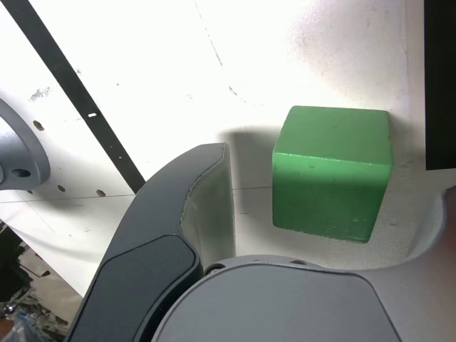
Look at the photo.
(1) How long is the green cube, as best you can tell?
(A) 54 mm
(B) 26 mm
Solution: A
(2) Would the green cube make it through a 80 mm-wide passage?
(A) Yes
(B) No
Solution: A
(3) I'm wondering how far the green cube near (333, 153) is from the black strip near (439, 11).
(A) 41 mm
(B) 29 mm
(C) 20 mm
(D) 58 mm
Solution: D
